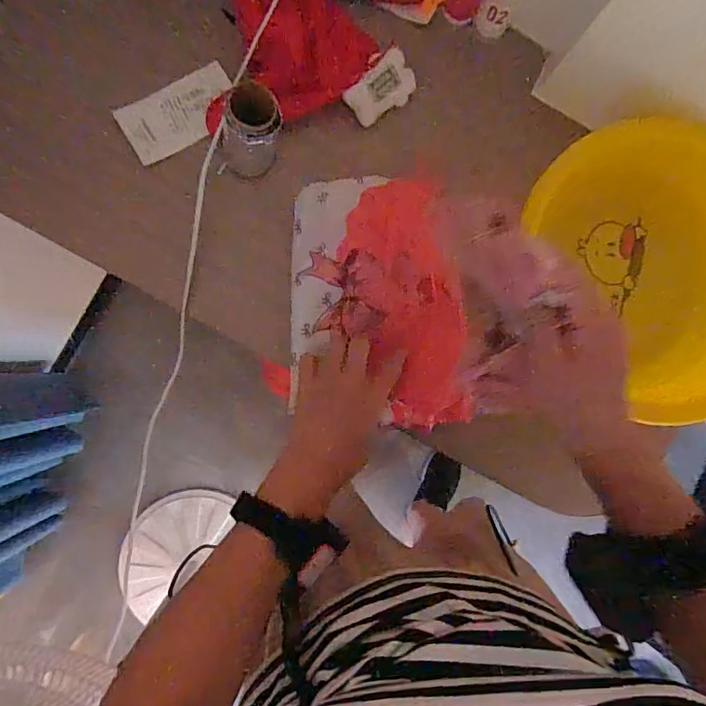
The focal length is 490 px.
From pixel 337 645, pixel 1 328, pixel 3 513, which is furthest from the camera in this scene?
pixel 1 328

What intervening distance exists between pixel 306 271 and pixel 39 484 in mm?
922

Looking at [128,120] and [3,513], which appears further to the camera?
[3,513]

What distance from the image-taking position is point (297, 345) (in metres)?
0.52

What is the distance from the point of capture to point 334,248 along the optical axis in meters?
0.50

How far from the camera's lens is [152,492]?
49.52 inches

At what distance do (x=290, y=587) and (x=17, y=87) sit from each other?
2.462 feet

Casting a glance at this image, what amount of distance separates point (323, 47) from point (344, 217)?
0.20 m

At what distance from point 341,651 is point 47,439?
3.073ft

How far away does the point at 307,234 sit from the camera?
507mm

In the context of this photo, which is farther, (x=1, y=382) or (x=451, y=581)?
(x=1, y=382)

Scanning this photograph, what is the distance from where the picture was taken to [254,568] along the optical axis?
0.38 metres

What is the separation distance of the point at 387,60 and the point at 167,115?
23.7cm

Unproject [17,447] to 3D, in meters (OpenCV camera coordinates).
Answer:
(-0.663, 0.188, 0.972)

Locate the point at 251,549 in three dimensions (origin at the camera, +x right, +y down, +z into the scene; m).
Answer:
(-0.078, 0.152, 0.382)

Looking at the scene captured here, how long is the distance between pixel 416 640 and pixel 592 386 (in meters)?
0.37

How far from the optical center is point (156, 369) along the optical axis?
121.2 cm

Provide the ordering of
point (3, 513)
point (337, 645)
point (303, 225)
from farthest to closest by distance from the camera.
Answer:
point (3, 513) > point (303, 225) > point (337, 645)

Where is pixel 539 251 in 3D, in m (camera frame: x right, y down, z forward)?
(0.205, -0.112, 0.539)

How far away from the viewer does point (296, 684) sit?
36.3cm

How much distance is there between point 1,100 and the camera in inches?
26.40

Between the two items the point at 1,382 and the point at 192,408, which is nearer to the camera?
the point at 1,382

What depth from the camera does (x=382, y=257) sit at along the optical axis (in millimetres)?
504
